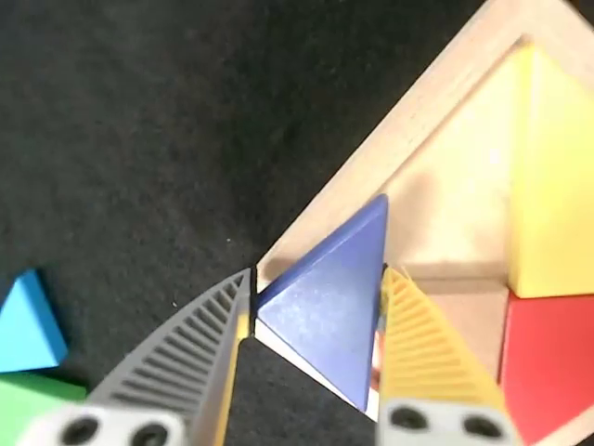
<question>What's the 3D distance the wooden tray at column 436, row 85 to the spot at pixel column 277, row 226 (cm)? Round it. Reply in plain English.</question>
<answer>My estimate is 6 cm.</answer>
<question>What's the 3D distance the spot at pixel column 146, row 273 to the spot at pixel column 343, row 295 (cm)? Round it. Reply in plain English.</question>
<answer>My estimate is 7 cm.</answer>
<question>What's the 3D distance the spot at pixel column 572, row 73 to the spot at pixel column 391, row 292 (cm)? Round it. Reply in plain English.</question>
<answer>My estimate is 7 cm.</answer>
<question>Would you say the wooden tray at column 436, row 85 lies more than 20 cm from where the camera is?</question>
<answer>no</answer>
